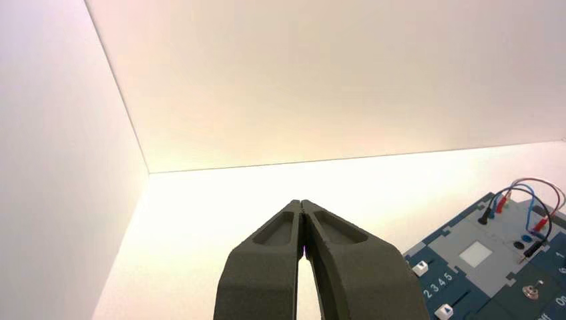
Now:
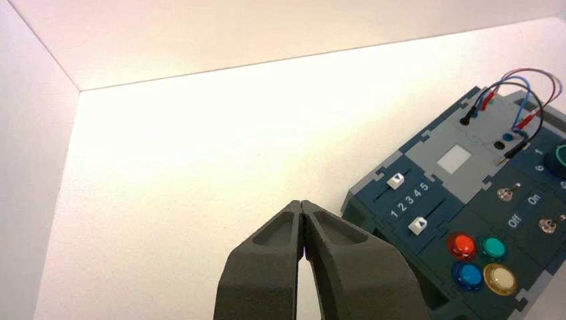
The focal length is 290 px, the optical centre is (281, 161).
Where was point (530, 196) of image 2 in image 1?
[557, 297]
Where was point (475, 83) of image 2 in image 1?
[491, 189]
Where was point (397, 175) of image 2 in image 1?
[421, 263]
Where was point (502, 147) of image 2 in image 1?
[522, 246]
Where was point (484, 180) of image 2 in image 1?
[508, 276]
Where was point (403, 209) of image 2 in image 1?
[429, 296]
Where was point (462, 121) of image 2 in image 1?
[480, 221]
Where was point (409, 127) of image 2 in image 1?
[432, 226]
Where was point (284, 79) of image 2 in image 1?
[318, 176]
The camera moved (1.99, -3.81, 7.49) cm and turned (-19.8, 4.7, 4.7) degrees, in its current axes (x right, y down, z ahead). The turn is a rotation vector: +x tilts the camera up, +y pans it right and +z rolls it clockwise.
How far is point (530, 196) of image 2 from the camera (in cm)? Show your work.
In image 1: (557, 297)
Lens distortion: small
Corrected for the turn = (557, 297) rotated by (19.8, -4.7, -4.7) degrees = (501, 165)
Shift in y = 165 - 196 = -31 px
Pixels from centre = 165 - 161 = 4 px
Depth = (focal length * move down - pixels from centre * move ahead) / shift = (290 * (-3.81) - 4 * 7.49) / (-31) = (-1104.9 - 29.96) / (-31) = -1134.86 / (-31) = 36.6 cm
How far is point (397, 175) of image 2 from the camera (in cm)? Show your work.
In image 1: (421, 263)
Lens distortion: small
Corrected for the turn = (421, 263) rotated by (19.8, -4.7, -4.7) degrees = (390, 148)
Shift in y = 148 - 175 = -27 px
Pixels from centre = 148 - 161 = -13 px
Depth = (focal length * move down - pixels from centre * move ahead) / shift = (290 * (-3.81) - (-13) * 7.49) / (-27) = (-1104.9 - (-97.37)) / (-27) = -1007.53 / (-27) = 37.3 cm
